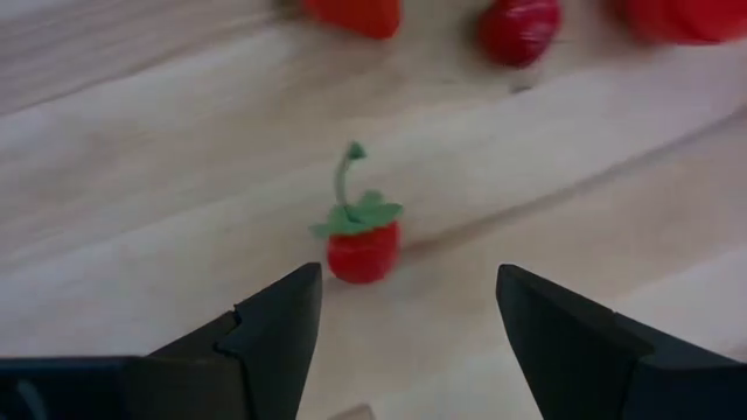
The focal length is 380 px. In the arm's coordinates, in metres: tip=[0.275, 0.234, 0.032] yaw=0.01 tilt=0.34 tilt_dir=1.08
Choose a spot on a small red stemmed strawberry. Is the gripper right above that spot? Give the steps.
Small red stemmed strawberry: pixel (363, 247)
Where the gripper would land: (392, 263)
Error right in the image ≈ -0.013 m
Error up in the image ≈ 0.009 m
Image right, in the arm's axes = (cos(yaw), sin(yaw)) = (cos(0.01), sin(0.01)) = (1.000, 0.010)
Image up, in the arm's axes = (-sin(yaw), cos(yaw)) = (-0.010, 1.000)
Move = error right × image right + error up × image up = -0.013 × (1.000, 0.010) + 0.009 × (-0.010, 1.000) = (-0.013, 0.009) m
Goal = tip + move = (0.275, 0.234) + (-0.013, 0.009) = (0.262, 0.243) m
Distance to move = √((-0.013)² + 0.009²) = 0.016 m
Lined up (within 0.02 m)? 0.016 < 0.02, so yes
